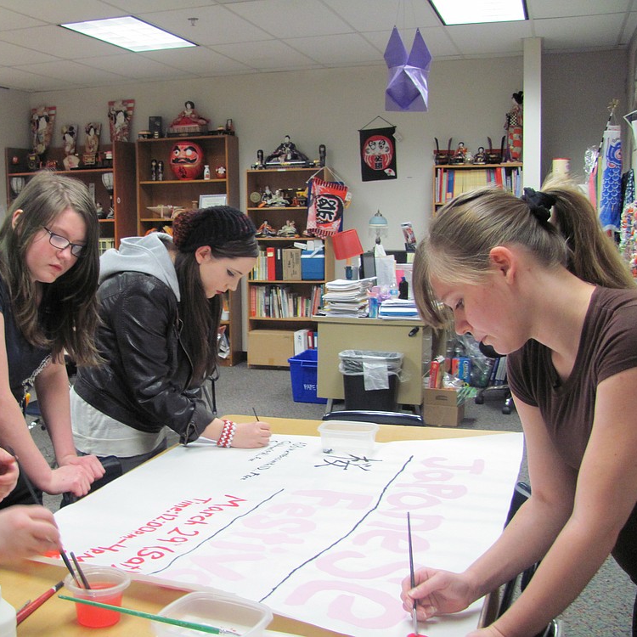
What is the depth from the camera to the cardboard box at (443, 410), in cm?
485.9
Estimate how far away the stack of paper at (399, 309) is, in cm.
492.6
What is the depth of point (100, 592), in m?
1.136
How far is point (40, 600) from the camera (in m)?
1.170
